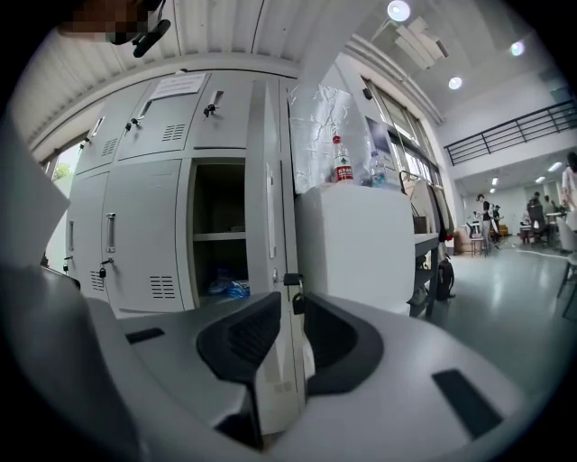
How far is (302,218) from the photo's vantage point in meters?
0.425

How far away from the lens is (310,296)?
0.332 feet

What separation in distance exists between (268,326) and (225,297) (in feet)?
1.279

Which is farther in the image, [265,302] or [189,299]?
[189,299]

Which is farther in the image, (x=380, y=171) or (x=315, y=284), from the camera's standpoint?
(x=380, y=171)

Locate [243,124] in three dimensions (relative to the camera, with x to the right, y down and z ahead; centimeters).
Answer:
(-15.0, -32.8, 36.0)

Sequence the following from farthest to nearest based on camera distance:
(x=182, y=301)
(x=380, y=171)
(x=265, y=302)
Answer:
1. (x=380, y=171)
2. (x=182, y=301)
3. (x=265, y=302)

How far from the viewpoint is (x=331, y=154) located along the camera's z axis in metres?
0.498

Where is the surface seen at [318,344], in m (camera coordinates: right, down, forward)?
(0.021, 0.089, 0.085)

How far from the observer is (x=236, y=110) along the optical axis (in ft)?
1.161

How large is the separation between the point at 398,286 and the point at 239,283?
1.982 ft

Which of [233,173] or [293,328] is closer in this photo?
[293,328]

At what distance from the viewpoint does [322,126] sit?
50.5 centimetres

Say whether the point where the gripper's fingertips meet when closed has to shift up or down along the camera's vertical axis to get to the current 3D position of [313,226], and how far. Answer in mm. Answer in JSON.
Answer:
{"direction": "up", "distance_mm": 59}

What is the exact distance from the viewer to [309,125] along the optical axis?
18.80 inches

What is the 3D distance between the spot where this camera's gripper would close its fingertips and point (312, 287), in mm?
315

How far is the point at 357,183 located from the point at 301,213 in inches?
10.83

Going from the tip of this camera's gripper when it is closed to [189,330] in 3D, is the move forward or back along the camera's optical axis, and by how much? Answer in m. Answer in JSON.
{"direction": "back", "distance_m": 0.070}

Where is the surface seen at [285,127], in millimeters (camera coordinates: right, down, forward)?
(-19, -345, 405)

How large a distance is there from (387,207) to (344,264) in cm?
28.2

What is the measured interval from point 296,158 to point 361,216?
29.0 cm

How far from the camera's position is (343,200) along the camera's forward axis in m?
0.378

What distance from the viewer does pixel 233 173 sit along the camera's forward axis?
16.98 inches

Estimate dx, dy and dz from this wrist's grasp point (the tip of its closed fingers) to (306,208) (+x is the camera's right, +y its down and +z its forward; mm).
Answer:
(56, -112, 301)

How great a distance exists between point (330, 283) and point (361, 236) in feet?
0.562

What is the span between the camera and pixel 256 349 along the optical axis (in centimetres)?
6.6

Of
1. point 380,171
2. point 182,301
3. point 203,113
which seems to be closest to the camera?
point 182,301
